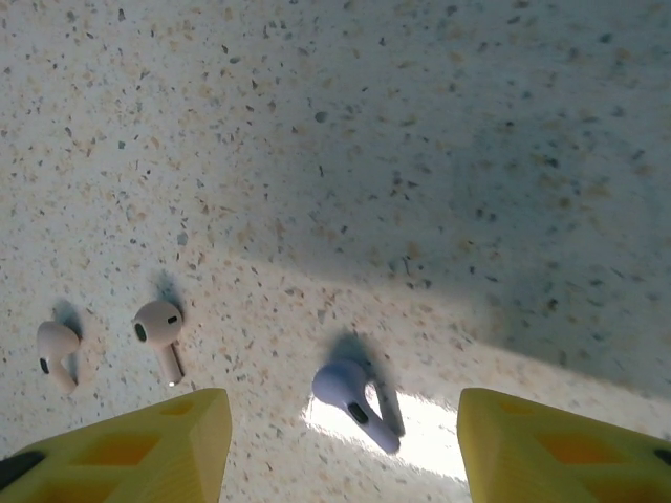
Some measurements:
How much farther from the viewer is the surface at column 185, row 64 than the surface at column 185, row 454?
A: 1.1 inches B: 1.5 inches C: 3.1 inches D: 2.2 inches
D: 2.2 inches
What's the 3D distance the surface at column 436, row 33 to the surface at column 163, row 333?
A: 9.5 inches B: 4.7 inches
B: 4.7 inches
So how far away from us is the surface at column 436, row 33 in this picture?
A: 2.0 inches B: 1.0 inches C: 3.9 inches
C: 3.9 inches
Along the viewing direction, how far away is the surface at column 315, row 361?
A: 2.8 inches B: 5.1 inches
B: 5.1 inches
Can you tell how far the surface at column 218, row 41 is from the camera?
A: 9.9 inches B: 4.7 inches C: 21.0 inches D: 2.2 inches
B: 4.7 inches
